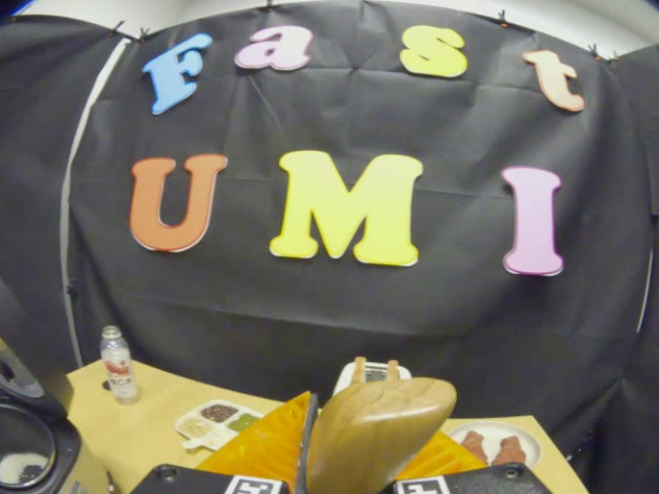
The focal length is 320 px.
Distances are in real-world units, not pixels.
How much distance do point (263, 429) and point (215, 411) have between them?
56.9 cm

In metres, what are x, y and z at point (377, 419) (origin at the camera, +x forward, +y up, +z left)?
(0.060, -0.044, -0.011)

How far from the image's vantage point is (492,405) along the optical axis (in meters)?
0.634

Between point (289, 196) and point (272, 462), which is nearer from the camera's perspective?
point (272, 462)

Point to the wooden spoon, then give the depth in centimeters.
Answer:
(369,447), 5.7 centimeters

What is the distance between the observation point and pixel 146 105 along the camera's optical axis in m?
0.772

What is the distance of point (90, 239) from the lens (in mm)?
728

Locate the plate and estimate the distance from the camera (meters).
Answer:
(494, 436), 0.441 meters

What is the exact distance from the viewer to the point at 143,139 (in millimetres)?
770

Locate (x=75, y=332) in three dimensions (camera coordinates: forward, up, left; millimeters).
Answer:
(698, -274, 805)

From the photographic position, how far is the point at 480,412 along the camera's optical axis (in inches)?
25.12

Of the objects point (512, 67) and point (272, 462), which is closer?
point (272, 462)

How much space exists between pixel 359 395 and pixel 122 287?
3.008ft

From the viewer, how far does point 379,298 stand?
2.356 feet

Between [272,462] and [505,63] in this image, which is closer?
[272,462]

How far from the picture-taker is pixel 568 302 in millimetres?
621

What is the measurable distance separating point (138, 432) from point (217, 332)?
0.388 m

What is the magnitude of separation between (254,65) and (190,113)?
0.259 metres

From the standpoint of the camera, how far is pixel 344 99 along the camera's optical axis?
0.779 m
